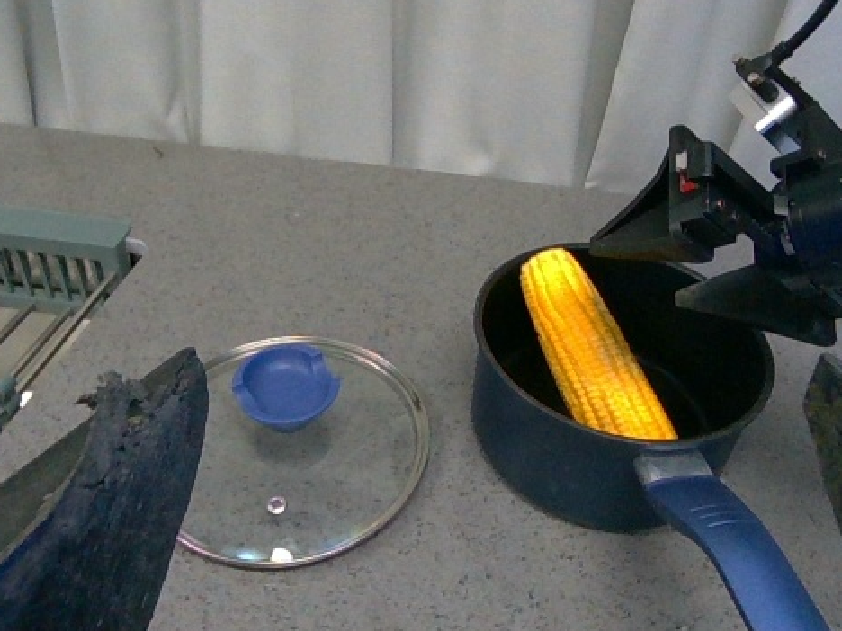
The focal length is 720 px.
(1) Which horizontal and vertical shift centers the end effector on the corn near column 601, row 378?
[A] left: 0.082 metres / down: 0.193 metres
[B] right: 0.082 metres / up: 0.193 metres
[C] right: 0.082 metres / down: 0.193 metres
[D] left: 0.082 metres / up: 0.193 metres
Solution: [C] right: 0.082 metres / down: 0.193 metres
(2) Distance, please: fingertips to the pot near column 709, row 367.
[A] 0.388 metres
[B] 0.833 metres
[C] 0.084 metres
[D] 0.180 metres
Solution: [A] 0.388 metres
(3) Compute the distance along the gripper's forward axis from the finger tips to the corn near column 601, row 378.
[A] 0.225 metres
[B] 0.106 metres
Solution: [A] 0.225 metres
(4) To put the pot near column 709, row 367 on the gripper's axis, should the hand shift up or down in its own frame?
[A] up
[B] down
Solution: [B] down
